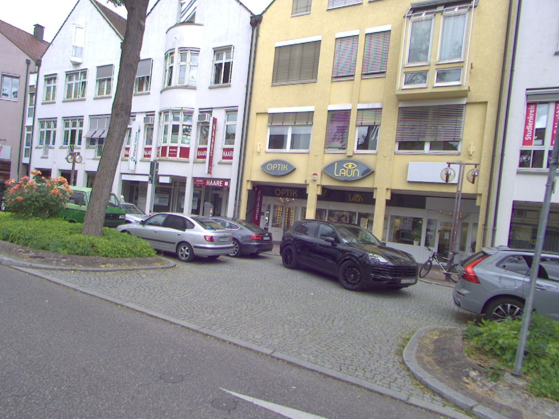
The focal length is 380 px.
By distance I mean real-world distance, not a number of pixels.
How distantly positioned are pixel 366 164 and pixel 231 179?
7.30 meters

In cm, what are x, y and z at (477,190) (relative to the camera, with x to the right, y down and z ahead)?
(774, -70, 1554)

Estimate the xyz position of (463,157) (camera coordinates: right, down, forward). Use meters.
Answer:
(7.34, -1.97, 15.88)

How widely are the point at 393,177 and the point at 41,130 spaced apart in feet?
91.0

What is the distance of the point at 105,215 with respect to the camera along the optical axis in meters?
9.40

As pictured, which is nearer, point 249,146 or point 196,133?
point 249,146

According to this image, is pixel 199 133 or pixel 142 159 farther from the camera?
pixel 142 159

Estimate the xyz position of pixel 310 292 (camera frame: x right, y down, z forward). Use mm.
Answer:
(752, 1989, 9470)

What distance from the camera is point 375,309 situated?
8473mm

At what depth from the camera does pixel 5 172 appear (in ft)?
112

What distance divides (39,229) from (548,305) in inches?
422

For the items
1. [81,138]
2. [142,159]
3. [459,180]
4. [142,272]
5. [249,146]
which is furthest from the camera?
[81,138]

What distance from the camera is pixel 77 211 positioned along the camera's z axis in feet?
42.9

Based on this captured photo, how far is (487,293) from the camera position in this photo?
7699 mm

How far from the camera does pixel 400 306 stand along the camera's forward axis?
29.6 feet

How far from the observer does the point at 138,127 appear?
24.0 metres

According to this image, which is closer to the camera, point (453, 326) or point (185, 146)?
point (453, 326)

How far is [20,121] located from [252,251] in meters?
30.1

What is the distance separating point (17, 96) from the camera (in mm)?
32093

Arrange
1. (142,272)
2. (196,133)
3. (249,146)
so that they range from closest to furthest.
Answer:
1. (142,272)
2. (249,146)
3. (196,133)

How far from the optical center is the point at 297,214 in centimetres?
2204

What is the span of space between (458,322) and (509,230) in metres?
8.46

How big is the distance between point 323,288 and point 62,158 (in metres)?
25.8
